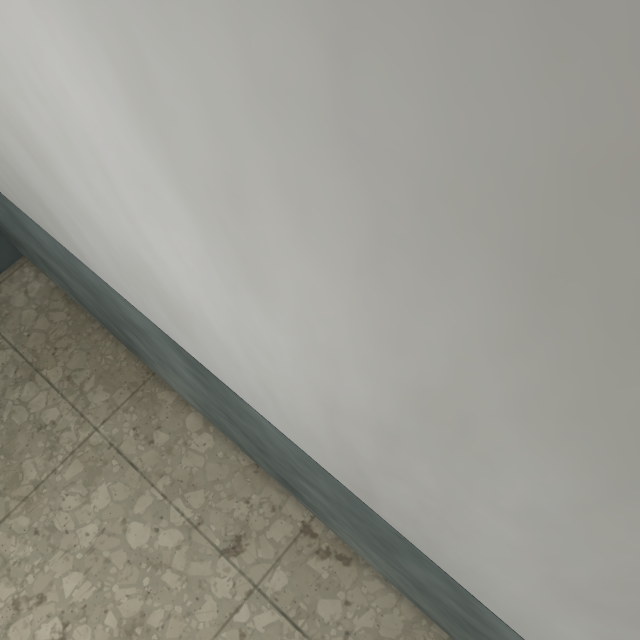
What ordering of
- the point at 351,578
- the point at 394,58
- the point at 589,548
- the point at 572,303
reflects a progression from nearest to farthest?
the point at 394,58 → the point at 572,303 → the point at 589,548 → the point at 351,578

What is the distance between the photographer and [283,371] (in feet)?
3.031

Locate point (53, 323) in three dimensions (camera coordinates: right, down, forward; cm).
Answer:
(-129.0, 1.7, 287.8)

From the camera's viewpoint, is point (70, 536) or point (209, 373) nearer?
point (209, 373)

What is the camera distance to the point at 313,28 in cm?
30.7

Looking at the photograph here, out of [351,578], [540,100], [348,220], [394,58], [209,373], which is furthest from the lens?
[351,578]

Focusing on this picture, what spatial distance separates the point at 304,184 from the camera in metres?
0.436

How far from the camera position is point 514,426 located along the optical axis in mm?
491

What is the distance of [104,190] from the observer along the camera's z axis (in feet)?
2.848

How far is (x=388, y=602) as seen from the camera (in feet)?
7.402

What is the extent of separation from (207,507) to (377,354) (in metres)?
2.069

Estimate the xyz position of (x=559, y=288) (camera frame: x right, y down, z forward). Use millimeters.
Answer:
(130, -17, 323)

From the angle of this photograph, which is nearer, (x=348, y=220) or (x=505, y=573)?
(x=348, y=220)

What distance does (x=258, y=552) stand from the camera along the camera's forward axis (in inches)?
92.92

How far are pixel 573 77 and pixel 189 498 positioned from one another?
8.122ft

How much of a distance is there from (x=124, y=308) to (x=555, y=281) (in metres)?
1.573

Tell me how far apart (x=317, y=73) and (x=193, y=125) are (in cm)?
19.4

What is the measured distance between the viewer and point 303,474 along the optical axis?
1.678 meters

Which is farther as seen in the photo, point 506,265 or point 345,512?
point 345,512

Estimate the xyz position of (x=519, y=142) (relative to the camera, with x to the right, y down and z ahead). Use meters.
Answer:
(0.090, -0.080, 0.268)

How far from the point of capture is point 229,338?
102.4 cm

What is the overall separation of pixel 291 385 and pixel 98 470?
1900 mm

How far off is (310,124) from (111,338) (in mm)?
2651
